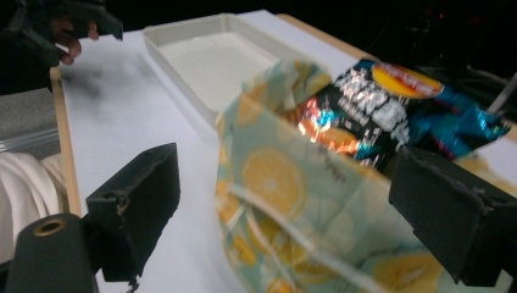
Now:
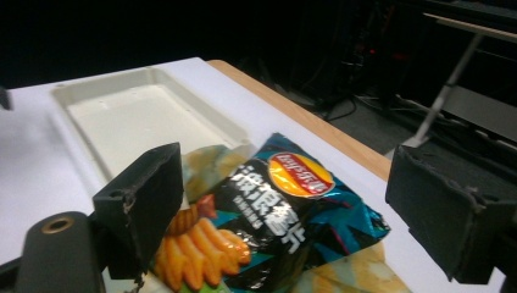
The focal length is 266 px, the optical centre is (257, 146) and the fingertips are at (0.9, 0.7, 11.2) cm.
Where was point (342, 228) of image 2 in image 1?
[447, 134]
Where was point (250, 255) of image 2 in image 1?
[358, 147]
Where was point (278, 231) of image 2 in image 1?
[386, 126]
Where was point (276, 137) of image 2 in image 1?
[365, 60]
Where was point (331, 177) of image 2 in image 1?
[438, 82]
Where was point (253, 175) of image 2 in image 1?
[356, 80]
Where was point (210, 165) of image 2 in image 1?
[302, 84]
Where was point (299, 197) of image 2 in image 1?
[407, 96]
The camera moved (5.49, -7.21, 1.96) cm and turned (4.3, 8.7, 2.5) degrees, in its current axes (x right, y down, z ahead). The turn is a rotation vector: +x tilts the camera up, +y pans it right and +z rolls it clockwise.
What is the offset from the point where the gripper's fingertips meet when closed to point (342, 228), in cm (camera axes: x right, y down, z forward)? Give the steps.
In image 1: (447, 134)
Lens distortion: small
With the camera's turn undone = (447, 134) rotated by (-4.3, -8.7, -2.5) degrees = (391, 147)
Shift in y = 147 - 228 = -81 px
Pixels from centre = 147 - 146 = 1 px
Depth = (focal length × move down - pixels from centre × move ahead) / shift = (266 × (-7.21) - 1 × 1.96) / (-81) = (-1917.86 - 1.96) / (-81) = -1919.82 / (-81) = 23.7 cm
Right of the camera = (x - centre x) × depth / focal length = (342 - 257) × 23.7 / 266 = 7.6 cm
Down from the camera = (y - centre y) × depth / focal length = (228 - 146) × 23.7 / 266 = 7.3 cm
From the fingertips = (right, down, depth) - fingertips = (7.6, 7.3, 23.7) - (0.9, 0.7, 11.2) = (6.7, 6.6, 12.5) cm
Is that point where the fingertips would close? no
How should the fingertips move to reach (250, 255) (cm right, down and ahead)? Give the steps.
In image 1: (358, 147)
Lens distortion: small
With the camera's turn undone = (358, 147) rotated by (-4.3, -8.7, -2.5) degrees = (315, 163)
Shift in y = 163 - 255 = -92 px
Pixels from centre = 163 - 146 = 17 px
Depth = (focal length × move down - pixels from centre × move ahead) / shift = (266 × (-7.21) - 17 × 1.96) / (-92) = (-1917.86 - 33.32) / (-92) = -1951.18 / (-92) = 21.2 cm
Right of the camera = (x - centre x) × depth / focal length = (250 - 257) × 21.2 / 266 = -0.6 cm
Down from the camera = (y - centre y) × depth / focal length = (255 - 146) × 21.2 / 266 = 8.7 cm
From the fingertips = (right, down, depth) - fingertips = (-0.6, 8.7, 21.2) - (0.9, 0.7, 11.2) = (-1.5, 8.0, 10.0) cm
Is that point where the fingertips would close? no
